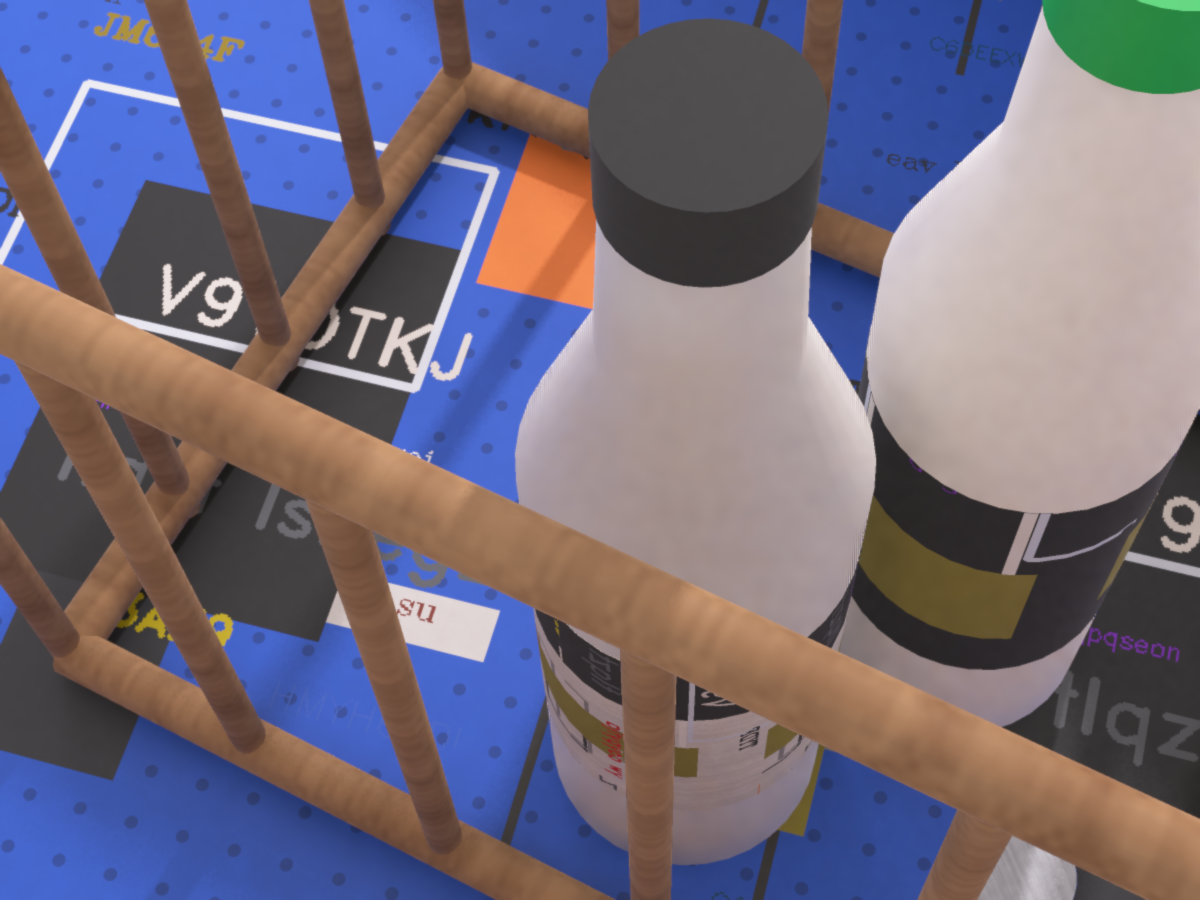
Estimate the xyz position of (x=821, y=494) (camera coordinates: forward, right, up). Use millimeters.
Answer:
(308, 34, -7)

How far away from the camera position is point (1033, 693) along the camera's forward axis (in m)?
0.438

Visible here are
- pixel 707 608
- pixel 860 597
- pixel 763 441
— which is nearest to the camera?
pixel 707 608

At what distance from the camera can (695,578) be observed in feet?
1.011

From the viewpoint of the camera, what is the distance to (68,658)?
17.73 inches

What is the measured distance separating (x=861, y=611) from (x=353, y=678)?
0.121 meters

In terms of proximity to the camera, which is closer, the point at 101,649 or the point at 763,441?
the point at 763,441

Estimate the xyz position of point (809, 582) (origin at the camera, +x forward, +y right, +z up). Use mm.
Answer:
(317, 34, -21)

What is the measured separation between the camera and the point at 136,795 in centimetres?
44.8

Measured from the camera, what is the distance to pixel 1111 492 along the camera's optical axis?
34.5 cm

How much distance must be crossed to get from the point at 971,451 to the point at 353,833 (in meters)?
0.180

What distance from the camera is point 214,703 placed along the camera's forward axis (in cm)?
41.1

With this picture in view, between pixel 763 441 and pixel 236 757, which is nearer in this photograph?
pixel 763 441

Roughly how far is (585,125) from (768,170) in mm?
279

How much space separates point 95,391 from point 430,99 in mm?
260

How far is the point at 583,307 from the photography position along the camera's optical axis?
505 millimetres

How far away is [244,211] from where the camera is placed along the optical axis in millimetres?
438
